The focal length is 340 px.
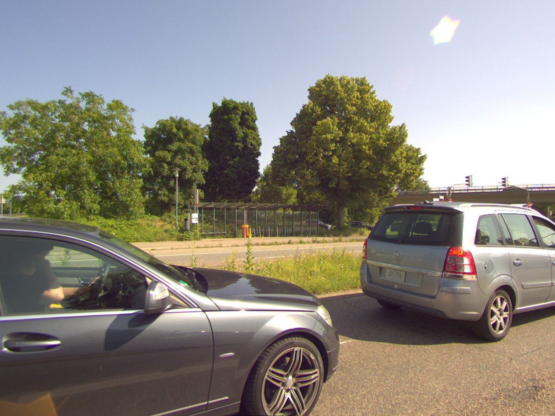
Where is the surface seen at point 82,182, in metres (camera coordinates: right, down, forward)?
(-13.01, -1.66, 22.35)

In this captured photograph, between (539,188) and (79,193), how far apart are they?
73.7 metres

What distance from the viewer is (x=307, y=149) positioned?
29.0 meters

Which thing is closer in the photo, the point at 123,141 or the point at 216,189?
the point at 123,141

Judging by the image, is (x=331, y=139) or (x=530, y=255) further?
(x=331, y=139)

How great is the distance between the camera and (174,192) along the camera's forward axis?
93.5 feet

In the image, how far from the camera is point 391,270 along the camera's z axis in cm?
452

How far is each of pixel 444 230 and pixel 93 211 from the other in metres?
25.0

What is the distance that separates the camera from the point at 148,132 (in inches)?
1145

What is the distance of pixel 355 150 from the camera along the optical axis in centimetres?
3235

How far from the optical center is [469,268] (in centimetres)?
403

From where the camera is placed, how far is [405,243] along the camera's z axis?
4393mm

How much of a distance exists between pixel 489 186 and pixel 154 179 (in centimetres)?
6343

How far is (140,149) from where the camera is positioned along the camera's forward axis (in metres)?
27.4

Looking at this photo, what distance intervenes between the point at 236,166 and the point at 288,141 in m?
5.53

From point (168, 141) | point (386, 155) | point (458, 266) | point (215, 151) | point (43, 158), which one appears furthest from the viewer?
point (215, 151)

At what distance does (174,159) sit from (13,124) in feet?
36.5

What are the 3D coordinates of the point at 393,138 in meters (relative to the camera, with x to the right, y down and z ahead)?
(9.38, -5.46, 28.16)

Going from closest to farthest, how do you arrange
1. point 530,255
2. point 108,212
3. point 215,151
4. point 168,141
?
point 530,255 < point 108,212 < point 168,141 < point 215,151

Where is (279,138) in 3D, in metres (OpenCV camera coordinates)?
(0.18, -5.89, 30.26)

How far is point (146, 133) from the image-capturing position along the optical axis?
2914 centimetres

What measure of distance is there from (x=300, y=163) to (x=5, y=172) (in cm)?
2166

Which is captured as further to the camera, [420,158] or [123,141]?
[420,158]
